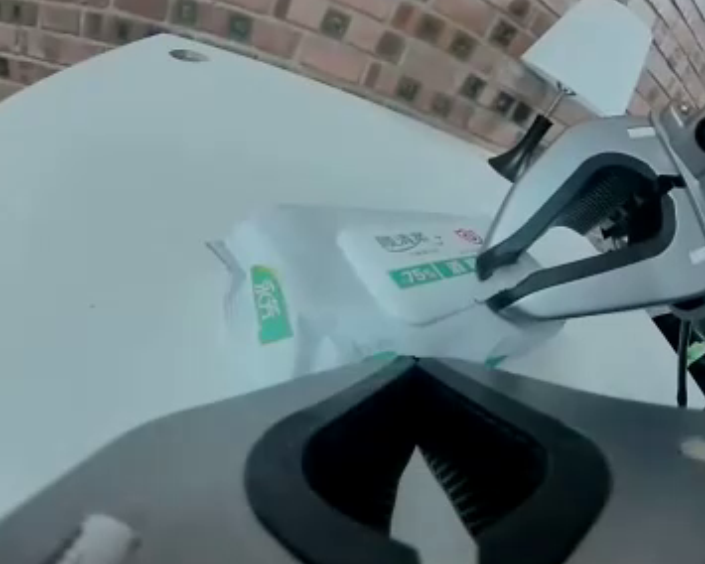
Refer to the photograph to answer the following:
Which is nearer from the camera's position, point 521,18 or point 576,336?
point 576,336

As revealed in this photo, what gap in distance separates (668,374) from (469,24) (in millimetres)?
616

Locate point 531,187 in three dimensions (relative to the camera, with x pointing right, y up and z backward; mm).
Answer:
(75, 38, -107)

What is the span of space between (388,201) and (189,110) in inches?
8.87

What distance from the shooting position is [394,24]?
1.229 feet

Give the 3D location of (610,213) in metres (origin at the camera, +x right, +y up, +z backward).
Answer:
(0.138, 0.031, -0.123)

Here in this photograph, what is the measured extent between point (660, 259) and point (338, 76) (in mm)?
528

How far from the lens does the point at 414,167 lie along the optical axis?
1.169ft

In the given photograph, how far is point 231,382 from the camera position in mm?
141

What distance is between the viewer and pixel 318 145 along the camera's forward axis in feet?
1.01

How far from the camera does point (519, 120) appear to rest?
50.6cm

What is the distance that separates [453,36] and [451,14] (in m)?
0.04

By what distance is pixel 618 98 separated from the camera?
0.31 metres

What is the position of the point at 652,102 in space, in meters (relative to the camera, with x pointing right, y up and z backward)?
(0.763, 0.426, -0.439)

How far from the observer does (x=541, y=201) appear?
0.10 meters

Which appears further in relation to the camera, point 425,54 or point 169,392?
point 425,54

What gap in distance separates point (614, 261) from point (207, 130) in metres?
0.32

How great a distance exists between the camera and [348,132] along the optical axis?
1.176ft

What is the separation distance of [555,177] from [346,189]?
198 millimetres

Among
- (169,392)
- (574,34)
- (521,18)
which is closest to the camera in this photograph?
(169,392)

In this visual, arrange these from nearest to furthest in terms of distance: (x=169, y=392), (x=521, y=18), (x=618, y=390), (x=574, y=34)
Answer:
(x=169, y=392)
(x=618, y=390)
(x=574, y=34)
(x=521, y=18)

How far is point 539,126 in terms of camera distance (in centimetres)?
42.0

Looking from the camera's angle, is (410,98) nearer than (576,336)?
No
